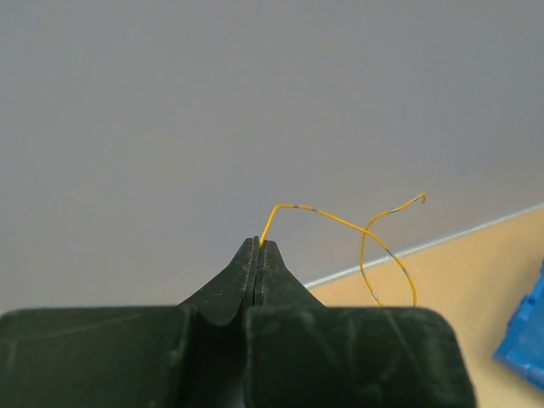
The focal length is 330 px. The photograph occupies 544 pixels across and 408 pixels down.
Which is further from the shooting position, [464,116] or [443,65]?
[464,116]

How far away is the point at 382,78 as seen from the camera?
14.65 inches

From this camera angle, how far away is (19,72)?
286 millimetres

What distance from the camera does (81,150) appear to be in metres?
0.351

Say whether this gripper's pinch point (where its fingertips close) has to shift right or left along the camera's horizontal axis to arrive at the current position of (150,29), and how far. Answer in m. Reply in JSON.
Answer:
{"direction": "left", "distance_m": 0.101}

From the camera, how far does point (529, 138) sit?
0.503 meters

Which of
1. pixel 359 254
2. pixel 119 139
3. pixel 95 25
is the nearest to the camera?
pixel 95 25

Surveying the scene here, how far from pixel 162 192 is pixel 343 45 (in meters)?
0.269

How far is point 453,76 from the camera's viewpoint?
392 mm

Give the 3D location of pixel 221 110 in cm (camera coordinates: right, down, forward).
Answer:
(-5.7, -10.6, 35.5)

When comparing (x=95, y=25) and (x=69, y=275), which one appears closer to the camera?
(x=95, y=25)

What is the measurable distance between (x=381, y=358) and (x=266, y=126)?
36.9 cm

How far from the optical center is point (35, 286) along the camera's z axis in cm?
49.3

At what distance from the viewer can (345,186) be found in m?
0.489

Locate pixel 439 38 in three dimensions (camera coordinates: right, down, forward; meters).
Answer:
(0.177, -0.182, 0.352)

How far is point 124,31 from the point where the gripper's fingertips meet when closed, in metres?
0.246

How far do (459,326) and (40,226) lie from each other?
2.112 ft

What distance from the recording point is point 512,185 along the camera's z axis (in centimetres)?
58.5

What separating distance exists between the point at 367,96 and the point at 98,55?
0.280 metres

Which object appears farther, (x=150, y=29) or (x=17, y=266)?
(x=17, y=266)

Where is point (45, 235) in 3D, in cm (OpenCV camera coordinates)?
(-29.6, 3.4, 42.5)

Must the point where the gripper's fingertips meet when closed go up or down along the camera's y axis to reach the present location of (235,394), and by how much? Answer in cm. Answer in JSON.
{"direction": "down", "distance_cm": 2.3}

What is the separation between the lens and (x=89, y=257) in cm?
47.4

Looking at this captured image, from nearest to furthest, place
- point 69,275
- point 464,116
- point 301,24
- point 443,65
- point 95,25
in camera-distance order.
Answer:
point 95,25 → point 301,24 → point 443,65 → point 464,116 → point 69,275

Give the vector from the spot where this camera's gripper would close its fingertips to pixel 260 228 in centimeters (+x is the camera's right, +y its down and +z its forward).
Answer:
(-1.6, 1.4, 36.3)

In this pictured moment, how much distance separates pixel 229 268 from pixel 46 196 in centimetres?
37.5

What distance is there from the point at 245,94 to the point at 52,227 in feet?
0.977
